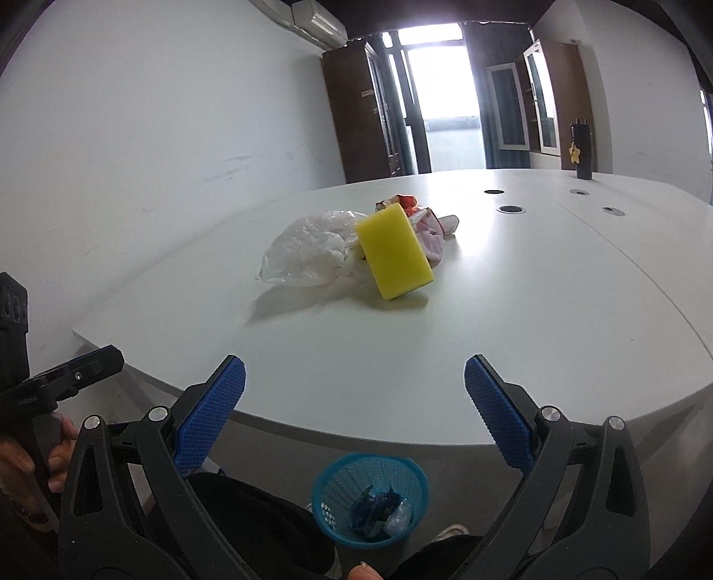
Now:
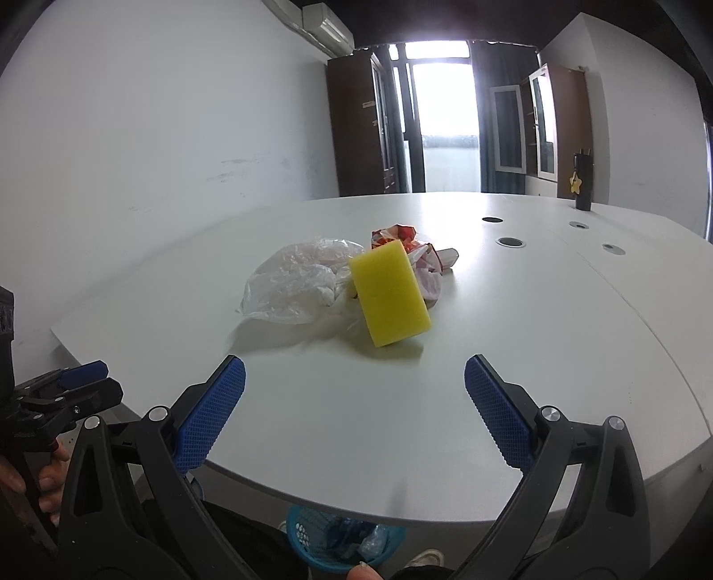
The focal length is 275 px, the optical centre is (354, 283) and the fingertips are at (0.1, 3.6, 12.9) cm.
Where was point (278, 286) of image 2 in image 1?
[292, 253]
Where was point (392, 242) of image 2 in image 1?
[392, 206]
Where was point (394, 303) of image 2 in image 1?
[397, 258]
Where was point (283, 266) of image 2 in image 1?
[295, 236]
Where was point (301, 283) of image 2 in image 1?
[313, 249]
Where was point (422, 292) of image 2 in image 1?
[425, 250]
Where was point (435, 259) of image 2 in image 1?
[436, 223]
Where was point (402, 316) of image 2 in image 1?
[406, 269]
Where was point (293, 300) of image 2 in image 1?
[307, 264]
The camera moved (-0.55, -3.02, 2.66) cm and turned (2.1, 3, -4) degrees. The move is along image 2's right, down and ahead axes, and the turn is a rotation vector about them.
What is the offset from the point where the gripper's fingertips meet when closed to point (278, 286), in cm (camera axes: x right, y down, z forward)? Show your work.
Match in image 1: (292, 253)
Lens distortion: small
Without the rotation = (292, 253) rotated by (-2.1, -3, 4) degrees = (279, 258)
Parallax in y = 258 - 286 = -28 px
Pixels from centre = 258 - 283 = -25 px
Depth = (focal length * move down - pixels from centre * move ahead) / parallax = (275 * (-3.02) - (-25) * 2.66) / (-28) = (-830.5 - (-66.5)) / (-28) = -764 / (-28) = 27.3 cm
Right of the camera: about -7.8 cm
Down from the camera: about 0.3 cm
Offset = (right, down, depth) - fingertips = (-7.8, 0.3, 27.3) - (0.1, 3.6, 12.9) = (-7.9, -3.3, 14.4) cm
Is that point where the fingertips would close? no
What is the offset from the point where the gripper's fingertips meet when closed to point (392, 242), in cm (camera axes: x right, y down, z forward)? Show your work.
Match in image 1: (392, 206)
Lens distortion: too large to triangulate
Estimated depth: about 25.7 cm
Right of the camera = (x - centre x) * depth / focal length = (392 - 354) * 25.7 / 275 = 3.6 cm
Down from the camera = (y - centre y) * depth / focal length = (242 - 283) * 25.7 / 275 = -3.8 cm
Offset = (right, down, depth) - fingertips = (3.6, -3.8, 25.7) - (0.1, 3.6, 12.9) = (3.5, -7.4, 12.8) cm
Is that point where the fingertips would close? no
